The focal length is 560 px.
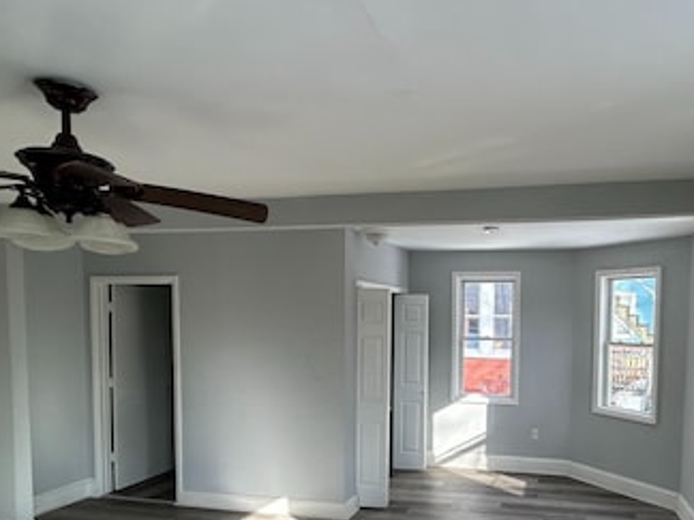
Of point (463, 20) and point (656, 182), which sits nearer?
point (463, 20)

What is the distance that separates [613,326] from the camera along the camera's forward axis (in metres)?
5.35

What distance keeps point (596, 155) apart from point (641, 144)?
244mm

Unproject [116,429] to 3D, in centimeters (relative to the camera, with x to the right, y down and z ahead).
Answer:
(-210, 163, 557)

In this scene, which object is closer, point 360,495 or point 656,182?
point 656,182

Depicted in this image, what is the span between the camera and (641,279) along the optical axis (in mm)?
5120

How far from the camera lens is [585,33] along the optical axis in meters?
1.58

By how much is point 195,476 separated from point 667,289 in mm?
4532

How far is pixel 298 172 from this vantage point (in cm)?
343

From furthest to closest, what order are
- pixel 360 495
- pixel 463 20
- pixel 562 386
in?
pixel 562 386
pixel 360 495
pixel 463 20

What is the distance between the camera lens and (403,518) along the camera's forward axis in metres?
4.43

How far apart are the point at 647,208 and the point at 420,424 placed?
377cm

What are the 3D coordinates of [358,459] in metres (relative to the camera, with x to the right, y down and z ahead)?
(0.11, 1.76, 4.78)

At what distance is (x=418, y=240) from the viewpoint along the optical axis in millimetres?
5635

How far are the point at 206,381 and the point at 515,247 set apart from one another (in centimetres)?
328

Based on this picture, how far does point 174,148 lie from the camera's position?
303cm

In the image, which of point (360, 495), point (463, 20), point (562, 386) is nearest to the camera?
point (463, 20)

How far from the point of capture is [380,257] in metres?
5.57

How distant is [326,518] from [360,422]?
850 millimetres

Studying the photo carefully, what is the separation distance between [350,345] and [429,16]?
3254mm

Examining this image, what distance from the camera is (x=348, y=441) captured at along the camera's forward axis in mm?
4486

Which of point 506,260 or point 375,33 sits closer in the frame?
point 375,33

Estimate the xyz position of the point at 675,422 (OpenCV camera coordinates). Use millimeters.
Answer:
(2966, 1448, 4464)
